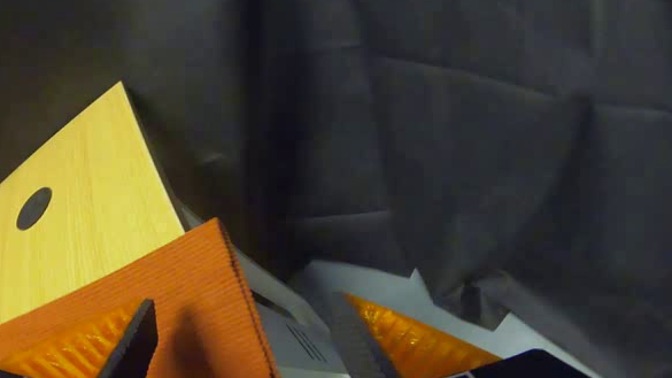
Input: How far does the camera sit from pixel 75,35? Roughly is fine.
Output: Approx. 29 cm
Input: Which is closer: pixel 300,251, pixel 1,237?
Output: Pixel 1,237
Input: Distance, pixel 264,230 to pixel 75,35? Roughly is fine.
Output: Approx. 49 cm
Input: Say whether pixel 472,154 is located less than 37 cm from the camera that shot this. True or false?
Output: False
Input: Distance between pixel 319,198 and pixel 472,154 please
Roughly is fine.
Output: Approx. 28 cm
Input: So how far away from us is pixel 264,230 in this picture? Roughly is fine.
Output: Approx. 67 cm
Input: Tell me the distance between the camera and pixel 319,198. Roughly is fine.
Output: Approx. 65 cm
Input: Estimate the camera's range to pixel 342,70. Roughly is fine.
Output: Approx. 49 cm
